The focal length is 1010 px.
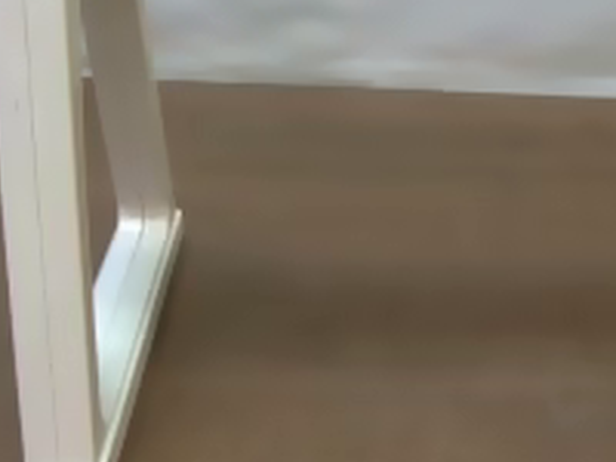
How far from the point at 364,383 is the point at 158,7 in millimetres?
317

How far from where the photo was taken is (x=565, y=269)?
45.6cm

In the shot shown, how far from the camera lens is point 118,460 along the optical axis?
1.186 ft

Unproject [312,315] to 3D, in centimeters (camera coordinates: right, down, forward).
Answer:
(0.4, 3.5, 43.2)

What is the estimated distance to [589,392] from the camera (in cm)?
38.2

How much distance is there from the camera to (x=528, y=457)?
0.355 m

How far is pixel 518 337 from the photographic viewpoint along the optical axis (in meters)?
0.414

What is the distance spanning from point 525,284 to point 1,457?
0.218 metres

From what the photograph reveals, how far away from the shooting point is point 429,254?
0.469 meters

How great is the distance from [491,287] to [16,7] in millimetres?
234

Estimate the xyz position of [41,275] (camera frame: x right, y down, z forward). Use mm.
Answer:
(-75, 13, 321)

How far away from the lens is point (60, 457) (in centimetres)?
34.5

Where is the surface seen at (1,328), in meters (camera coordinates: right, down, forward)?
(-0.115, 0.038, 0.430)

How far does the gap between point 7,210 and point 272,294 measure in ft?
0.495

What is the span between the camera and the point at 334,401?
15.20 inches

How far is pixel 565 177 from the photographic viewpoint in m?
0.532

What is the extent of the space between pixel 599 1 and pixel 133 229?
31.9 centimetres
